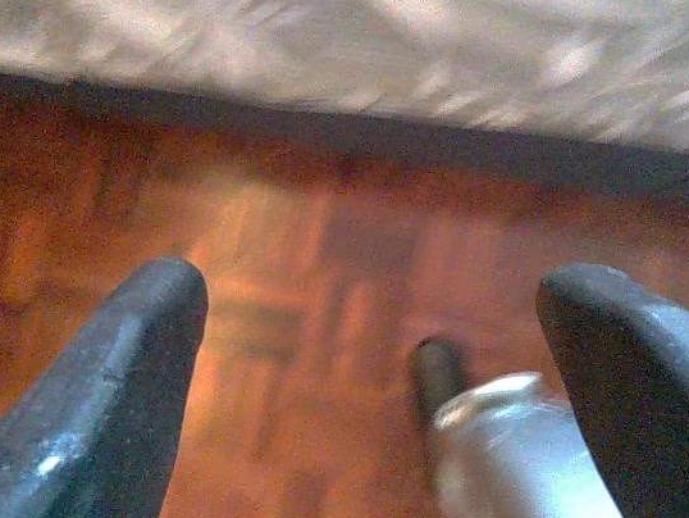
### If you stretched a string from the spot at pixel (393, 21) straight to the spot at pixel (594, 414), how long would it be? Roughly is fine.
28 cm.

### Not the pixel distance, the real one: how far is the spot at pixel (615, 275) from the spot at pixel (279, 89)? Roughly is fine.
36 cm.

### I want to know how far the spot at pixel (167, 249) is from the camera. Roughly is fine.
73 cm.

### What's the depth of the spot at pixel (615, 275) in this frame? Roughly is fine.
9 cm.

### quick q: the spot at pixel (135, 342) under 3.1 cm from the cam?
Nope.

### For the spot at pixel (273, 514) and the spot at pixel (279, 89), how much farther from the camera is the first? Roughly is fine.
26 cm.

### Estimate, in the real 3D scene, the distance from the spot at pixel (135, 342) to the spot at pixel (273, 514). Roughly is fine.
68 cm.

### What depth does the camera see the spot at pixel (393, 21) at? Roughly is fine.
31 cm.

